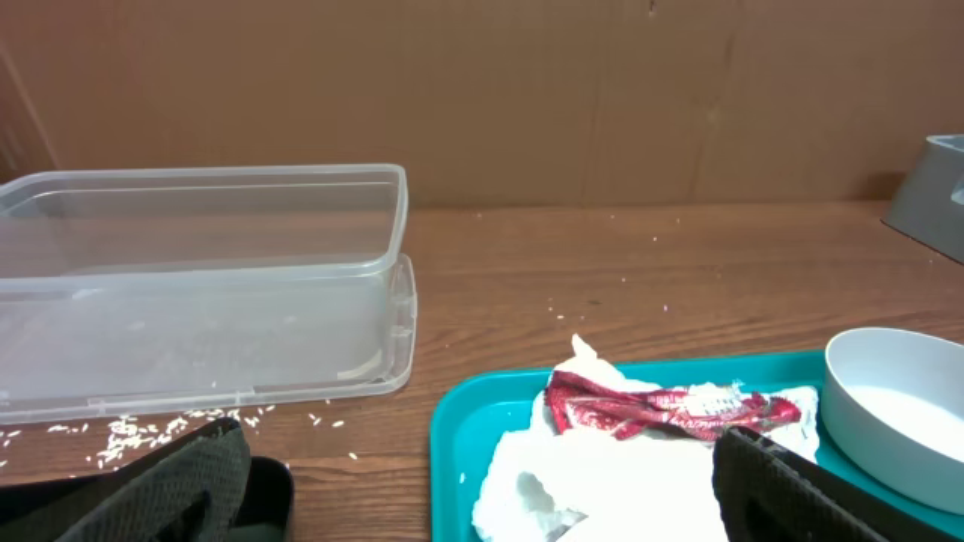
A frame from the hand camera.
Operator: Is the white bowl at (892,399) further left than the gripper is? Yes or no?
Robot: No.
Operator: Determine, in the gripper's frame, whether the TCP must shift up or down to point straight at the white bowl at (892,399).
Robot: Down.
